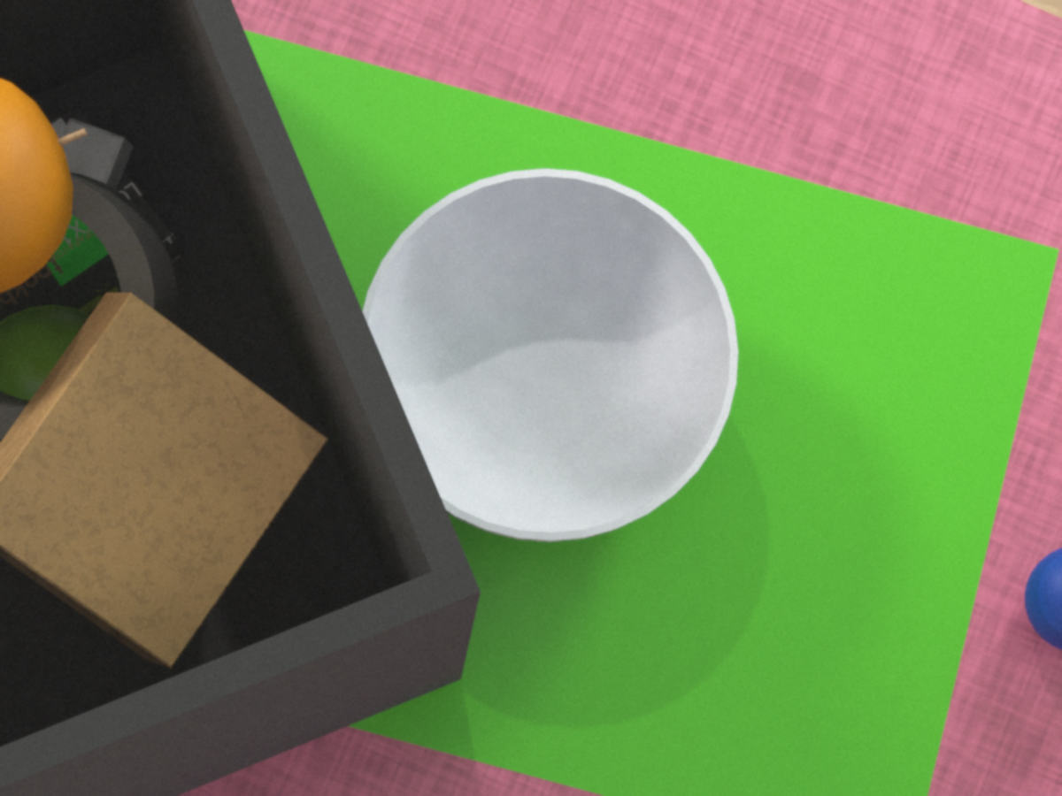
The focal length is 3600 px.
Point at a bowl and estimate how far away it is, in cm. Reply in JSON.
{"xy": [555, 351], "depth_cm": 145.3}
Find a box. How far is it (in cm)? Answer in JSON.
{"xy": [144, 477], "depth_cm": 126.6}
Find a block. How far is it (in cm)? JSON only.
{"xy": [96, 153], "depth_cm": 140.6}
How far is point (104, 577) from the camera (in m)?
1.26
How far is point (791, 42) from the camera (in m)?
1.49
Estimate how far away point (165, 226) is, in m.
1.43
